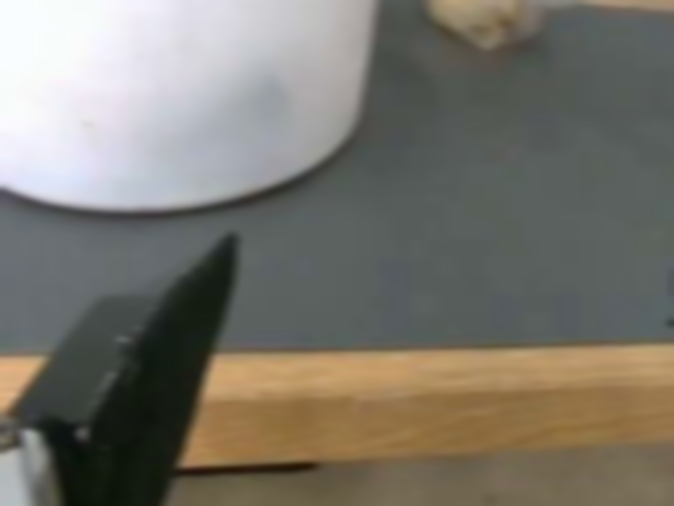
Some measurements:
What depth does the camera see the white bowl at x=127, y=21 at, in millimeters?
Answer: about 193 mm
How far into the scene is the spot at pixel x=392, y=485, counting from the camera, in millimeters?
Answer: about 1107 mm
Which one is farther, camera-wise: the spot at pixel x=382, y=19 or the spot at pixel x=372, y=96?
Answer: the spot at pixel x=382, y=19
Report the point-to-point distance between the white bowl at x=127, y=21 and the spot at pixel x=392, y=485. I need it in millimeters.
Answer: about 1012 mm
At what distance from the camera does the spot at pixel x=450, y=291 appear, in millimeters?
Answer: about 210 mm
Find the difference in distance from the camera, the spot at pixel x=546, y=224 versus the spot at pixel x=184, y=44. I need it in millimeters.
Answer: about 43 mm
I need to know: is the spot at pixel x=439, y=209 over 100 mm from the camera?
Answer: yes
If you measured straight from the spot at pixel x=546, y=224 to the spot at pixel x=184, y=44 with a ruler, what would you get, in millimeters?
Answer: about 155 mm
